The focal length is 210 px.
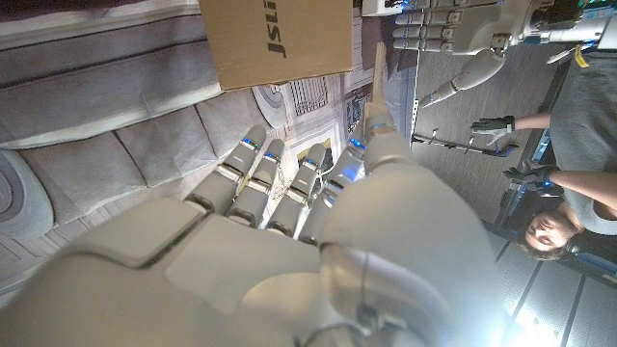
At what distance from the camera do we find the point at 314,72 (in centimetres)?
23.6

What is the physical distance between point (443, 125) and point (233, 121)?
6.334 ft

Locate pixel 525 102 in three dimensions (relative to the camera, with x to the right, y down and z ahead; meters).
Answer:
(1.477, -0.468, 1.429)

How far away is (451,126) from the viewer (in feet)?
6.022

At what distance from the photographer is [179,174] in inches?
22.33

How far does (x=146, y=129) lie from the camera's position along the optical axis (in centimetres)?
52.0

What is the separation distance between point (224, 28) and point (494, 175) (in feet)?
7.135

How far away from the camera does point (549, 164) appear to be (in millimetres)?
1425

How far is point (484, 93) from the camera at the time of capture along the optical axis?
158.4cm

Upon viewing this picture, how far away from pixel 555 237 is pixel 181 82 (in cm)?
174.0

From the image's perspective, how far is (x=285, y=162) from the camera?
0.766 meters

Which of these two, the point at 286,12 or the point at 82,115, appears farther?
the point at 82,115

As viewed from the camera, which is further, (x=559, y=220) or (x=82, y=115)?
(x=559, y=220)

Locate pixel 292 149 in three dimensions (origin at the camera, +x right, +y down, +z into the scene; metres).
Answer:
(-0.042, -0.095, 0.766)

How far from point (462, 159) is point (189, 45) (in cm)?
210.7

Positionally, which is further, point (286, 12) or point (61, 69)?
point (61, 69)

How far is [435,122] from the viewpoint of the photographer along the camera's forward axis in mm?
1934
